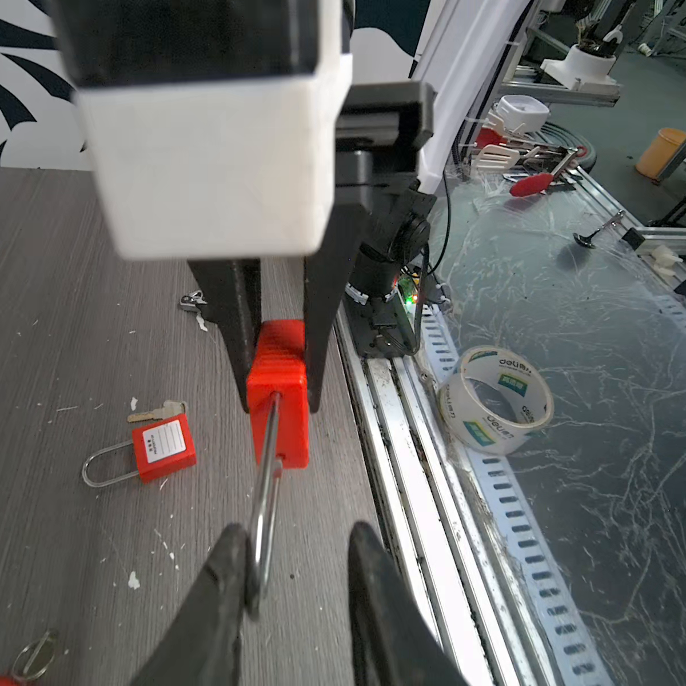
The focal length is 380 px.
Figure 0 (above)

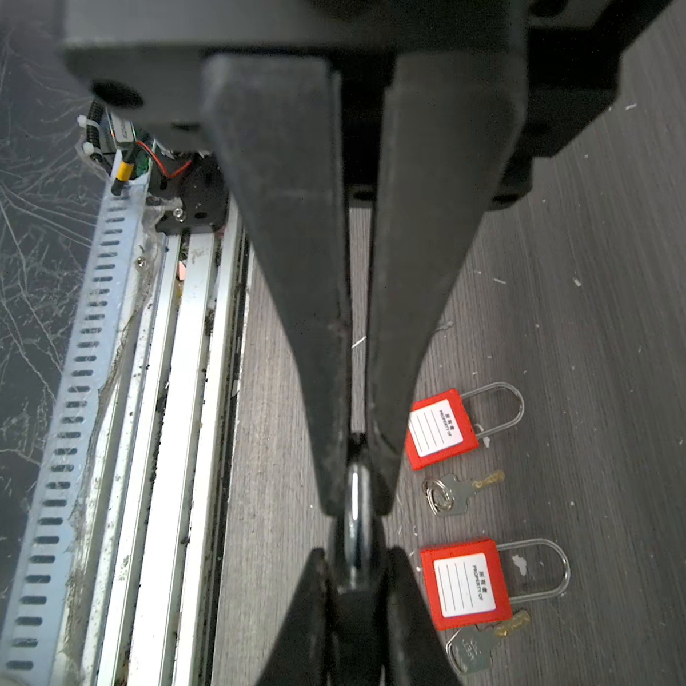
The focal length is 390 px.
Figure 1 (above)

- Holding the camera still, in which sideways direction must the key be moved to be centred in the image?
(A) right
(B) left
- (B) left
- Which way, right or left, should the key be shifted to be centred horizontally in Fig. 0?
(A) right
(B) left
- (A) right
